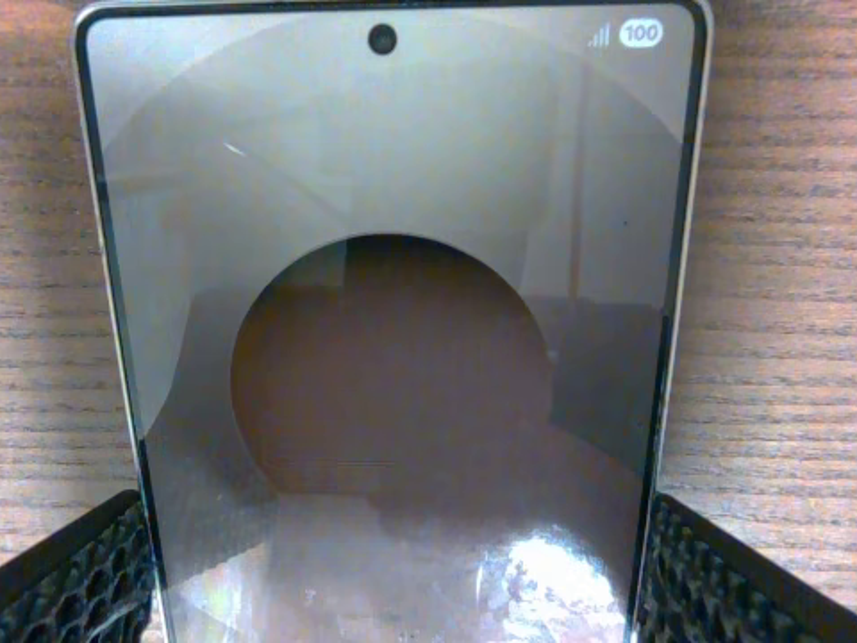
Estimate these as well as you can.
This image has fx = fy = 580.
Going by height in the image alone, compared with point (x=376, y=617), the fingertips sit higher.
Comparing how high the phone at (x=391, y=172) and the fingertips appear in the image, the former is higher.
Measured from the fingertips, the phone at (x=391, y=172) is 57 millimeters away.
